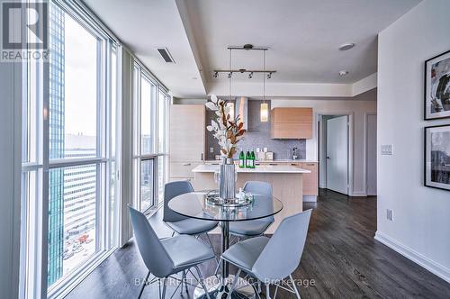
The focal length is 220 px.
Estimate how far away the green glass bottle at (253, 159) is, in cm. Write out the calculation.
Edges: (252, 148), (253, 168)
True span ≈ 32.8 cm
Apparent span = √((253 − 252)² + (168 − 148)²) = 20 px
Distance = focal length × true span / apparent span = 220 × 32.8 / 20 = 360.8 cm
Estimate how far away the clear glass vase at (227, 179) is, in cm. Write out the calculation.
Edges: (228, 158), (226, 201)
True span ≈ 37.5 cm
Apparent span = √((228 − 226)² + (201 − 158)²) = 43 px
Distance = focal length × true span / apparent span = 220 × 37.5 / 43 = 191.9 cm
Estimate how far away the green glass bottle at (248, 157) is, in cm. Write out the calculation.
Edges: (248, 149), (248, 168)
True span ≈ 31.8 cm
Apparent span = 168 − 149 = 19 px
Distance = focal length × true span / apparent span = 220 × 31.8 / 19 = 368.2 cm
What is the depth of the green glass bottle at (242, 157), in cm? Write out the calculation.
Edges: (242, 149), (242, 168)
True span ≈ 32.8 cm
Apparent span = 168 − 149 = 19 px
Distance = focal length × true span / apparent span = 220 × 32.8 / 19 = 379.8 cm
